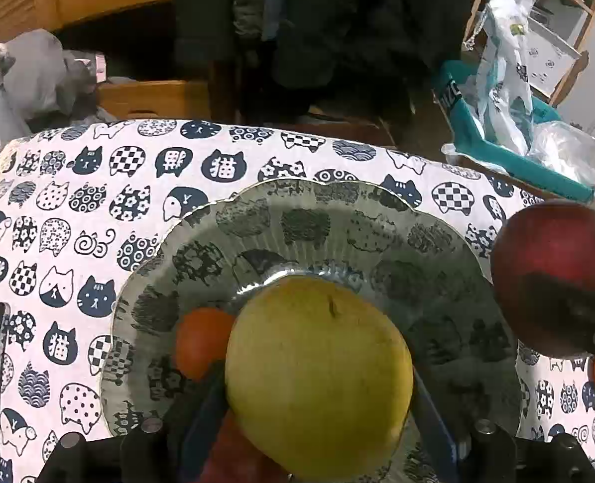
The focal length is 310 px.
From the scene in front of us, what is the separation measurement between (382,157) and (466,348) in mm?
180

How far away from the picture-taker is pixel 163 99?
61.8cm

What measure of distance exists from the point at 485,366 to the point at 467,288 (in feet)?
0.200

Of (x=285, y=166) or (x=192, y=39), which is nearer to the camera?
(x=285, y=166)

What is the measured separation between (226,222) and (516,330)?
20.4 cm

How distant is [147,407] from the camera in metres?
0.166

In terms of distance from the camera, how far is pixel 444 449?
6.0 centimetres

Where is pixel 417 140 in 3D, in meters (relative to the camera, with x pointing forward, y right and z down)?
(0.536, 0.225, -0.202)

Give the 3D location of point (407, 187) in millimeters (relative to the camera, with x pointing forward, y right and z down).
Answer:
(260, 97, -51)

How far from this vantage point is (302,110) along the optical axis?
0.709 meters

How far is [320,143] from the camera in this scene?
270 millimetres

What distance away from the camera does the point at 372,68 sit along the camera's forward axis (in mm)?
482

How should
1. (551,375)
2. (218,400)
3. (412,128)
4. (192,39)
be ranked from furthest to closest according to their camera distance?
(412,128)
(192,39)
(551,375)
(218,400)

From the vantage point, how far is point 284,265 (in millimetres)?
227

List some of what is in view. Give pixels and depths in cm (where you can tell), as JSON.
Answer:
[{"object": "yellow-green pear", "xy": [319, 382], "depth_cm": 7.8}, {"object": "glass plate", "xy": [369, 228]}]

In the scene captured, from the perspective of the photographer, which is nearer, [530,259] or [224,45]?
[530,259]

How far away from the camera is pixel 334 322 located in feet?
0.287

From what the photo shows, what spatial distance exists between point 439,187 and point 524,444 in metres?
0.241
